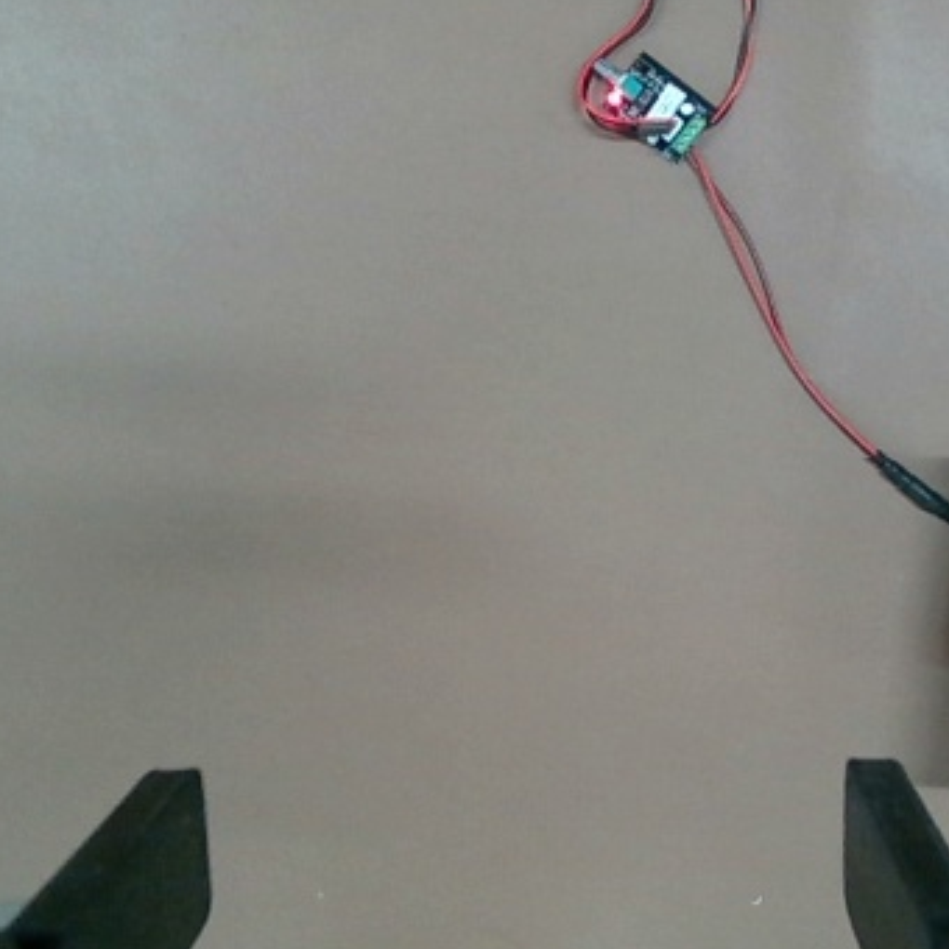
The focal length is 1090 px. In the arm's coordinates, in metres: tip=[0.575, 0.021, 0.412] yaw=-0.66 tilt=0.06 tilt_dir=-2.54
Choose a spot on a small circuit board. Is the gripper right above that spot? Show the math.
Small circuit board: at (668, 115)
Going straight down, the gripper lands at: (594, 386)
Gap right in the image ≈ 0.040 m
Gap up in the image ≈ 0.140 m
Image right, in the arm's axes = (cos(yaw), sin(yaw)) = (cos(-0.66), sin(-0.66)) = (0.790, -0.613)
Image up, in the arm's axes = (-sin(yaw), cos(yaw)) = (0.613, 0.790)
Move = gap right × image right + gap up × image up = 0.040 × (0.790, -0.613) + 0.140 × (0.613, 0.790) = (0.117, 0.086) m
Goal = tip + move = (0.575, 0.021) + (0.117, 0.086) = (0.692, 0.107) m
Distance to move = √(0.117² + 0.086²) = 0.145 m
Lined up (within 0.02 m)? 0.145 ≥ 0.02, so no
